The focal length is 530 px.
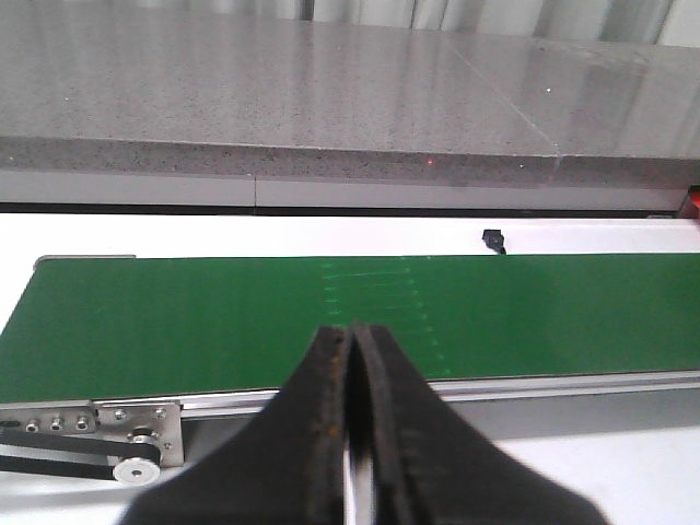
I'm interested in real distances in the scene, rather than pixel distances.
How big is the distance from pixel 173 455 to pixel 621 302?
382mm

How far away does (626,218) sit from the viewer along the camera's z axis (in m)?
0.746

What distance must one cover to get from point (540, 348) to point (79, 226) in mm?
505

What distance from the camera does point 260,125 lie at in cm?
66.0

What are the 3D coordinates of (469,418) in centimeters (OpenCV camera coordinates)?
(9.8, 14.8, 44.4)

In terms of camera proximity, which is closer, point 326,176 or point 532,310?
point 532,310

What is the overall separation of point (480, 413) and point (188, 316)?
0.251 meters

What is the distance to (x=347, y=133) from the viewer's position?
66.2 centimetres

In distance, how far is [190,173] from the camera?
62.2 cm

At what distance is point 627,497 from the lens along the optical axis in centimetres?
39.5

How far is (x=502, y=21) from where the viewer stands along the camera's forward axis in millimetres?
1247

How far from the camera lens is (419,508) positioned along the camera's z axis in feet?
0.198

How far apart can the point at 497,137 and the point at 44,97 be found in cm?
56.8

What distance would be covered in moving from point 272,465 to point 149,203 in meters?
0.634

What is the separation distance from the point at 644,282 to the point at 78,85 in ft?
2.311

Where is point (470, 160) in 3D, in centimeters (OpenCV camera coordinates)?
(14.6, -9.5, 65.5)

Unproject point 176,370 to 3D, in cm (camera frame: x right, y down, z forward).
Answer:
(-12.0, 9.1, 37.1)

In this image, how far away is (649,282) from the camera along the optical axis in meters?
0.496

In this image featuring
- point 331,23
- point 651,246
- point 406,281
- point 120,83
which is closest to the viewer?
point 406,281

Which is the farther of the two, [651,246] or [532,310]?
[651,246]

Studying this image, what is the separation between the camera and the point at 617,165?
2.257ft

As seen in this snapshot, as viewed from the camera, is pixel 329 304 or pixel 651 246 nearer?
pixel 329 304

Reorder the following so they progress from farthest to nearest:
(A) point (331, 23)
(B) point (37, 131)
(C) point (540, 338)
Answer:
(A) point (331, 23) > (B) point (37, 131) > (C) point (540, 338)
